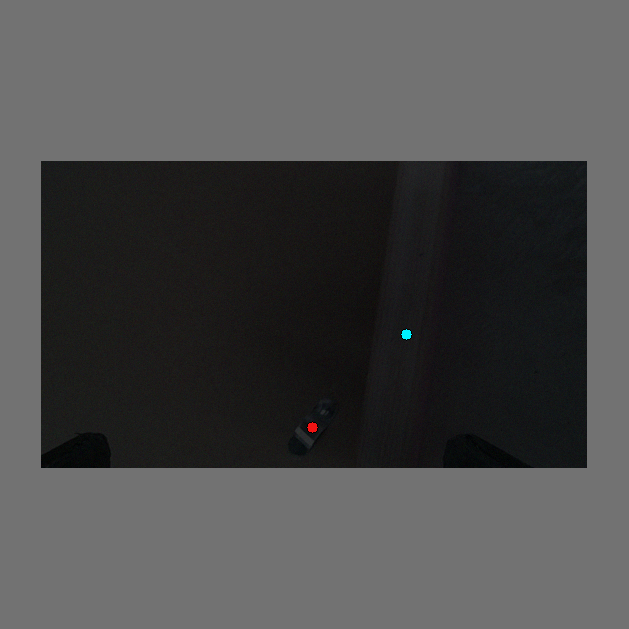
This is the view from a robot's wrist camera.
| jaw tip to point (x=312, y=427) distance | 0.041 meters |
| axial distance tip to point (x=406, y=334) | 0.038 meters |
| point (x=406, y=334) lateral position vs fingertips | 0.041 meters to the right |
